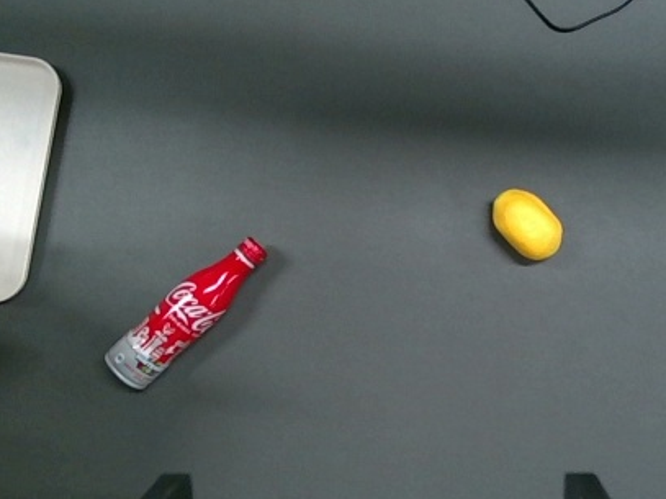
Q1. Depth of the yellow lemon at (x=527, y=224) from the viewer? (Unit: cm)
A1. 63.3 centimeters

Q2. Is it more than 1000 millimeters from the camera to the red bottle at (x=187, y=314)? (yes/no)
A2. no

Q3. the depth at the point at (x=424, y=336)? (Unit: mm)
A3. 671 millimeters

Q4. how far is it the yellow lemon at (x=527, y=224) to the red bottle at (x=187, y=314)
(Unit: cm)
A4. 35.6 centimeters

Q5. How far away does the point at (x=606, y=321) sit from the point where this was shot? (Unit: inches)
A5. 25.6 inches

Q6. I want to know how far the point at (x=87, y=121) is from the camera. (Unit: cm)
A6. 73.4 centimeters

